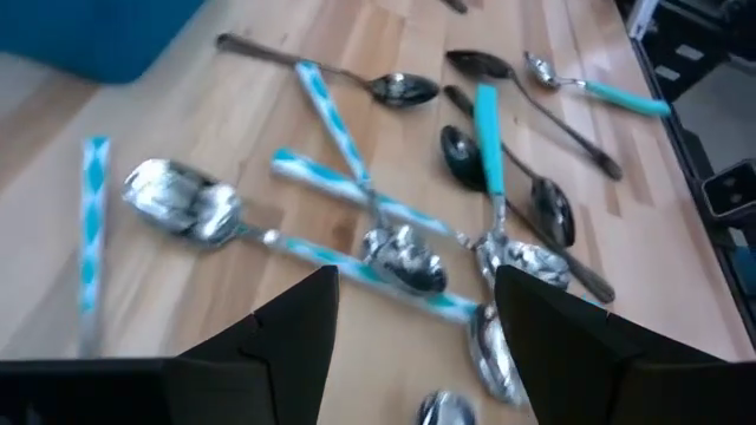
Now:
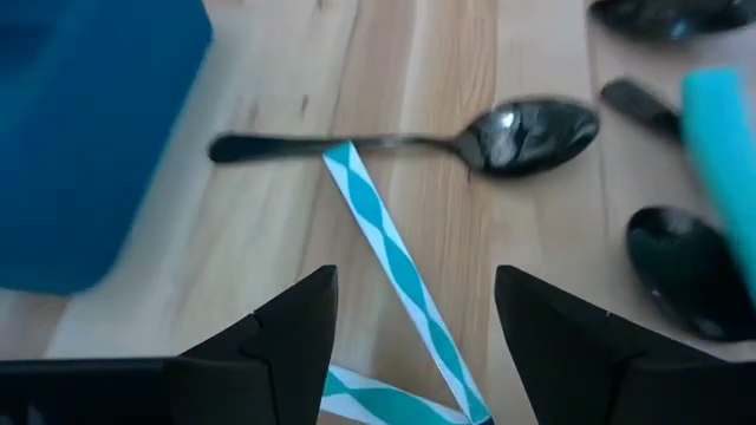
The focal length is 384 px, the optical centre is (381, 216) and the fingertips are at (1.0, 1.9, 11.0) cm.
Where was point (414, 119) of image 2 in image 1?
[350, 64]
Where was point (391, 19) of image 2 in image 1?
[344, 13]
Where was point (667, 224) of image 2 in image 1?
[458, 137]
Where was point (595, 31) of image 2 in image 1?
[448, 63]
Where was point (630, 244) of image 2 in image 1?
[442, 141]
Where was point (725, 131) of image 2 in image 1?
[488, 111]
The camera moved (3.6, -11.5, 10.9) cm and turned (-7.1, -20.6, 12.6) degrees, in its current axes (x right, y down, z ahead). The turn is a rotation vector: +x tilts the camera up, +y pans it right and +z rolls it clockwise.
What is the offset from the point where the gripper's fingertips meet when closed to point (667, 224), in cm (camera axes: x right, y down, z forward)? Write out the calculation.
Match in image 1: (458, 137)
Lens distortion: small
Without the rotation = (458, 137) rotated by (7.1, 20.6, -12.6) degrees = (596, 35)
Shift in y = 35 - 224 = -189 px
Pixels from centre = 35 - 216 = -181 px
Depth = (focal length * move down - pixels from centre * move ahead) / shift = (384 * (-11.5) - (-181) * 10.9) / (-189) = (-4416 - (-1972.9)) / (-189) = -2443.1 / (-189) = 12.9 cm
Right of the camera = (x - centre x) * depth / focal length = (667 - 381) * 12.9 / 384 = 9.6 cm
Down from the camera = (y - centre y) * depth / focal length = (224 - 216) * 12.9 / 384 = 0.3 cm
From the fingertips = (right, down, depth) - fingertips = (9.6, 0.3, 12.9) - (1.0, 1.9, 11.0) = (8.6, -1.6, 1.9) cm
Between the fingers? no
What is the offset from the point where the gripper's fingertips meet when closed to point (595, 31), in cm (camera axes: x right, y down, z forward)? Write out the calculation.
Match in image 1: (448, 63)
Lens distortion: small
Without the rotation = (448, 63) rotated by (7.1, 20.6, -12.6) degrees = (565, -50)
Shift in y = -50 - 31 = -81 px
Pixels from centre = -50 - 216 = -266 px
Depth = (focal length * move down - pixels from centre * move ahead) / shift = (384 * (-11.5) - (-266) * 10.9) / (-81) = (-4416 - (-2899.4)) / (-81) = -1516.6 / (-81) = 18.7 cm
Right of the camera ~ 10.5 cm
Down from the camera ~ -9.2 cm
From the fingertips = (right, down, depth) - fingertips = (10.5, -9.2, 18.7) - (1.0, 1.9, 11.0) = (9.5, -11.1, 7.7) cm
Between the fingers? no
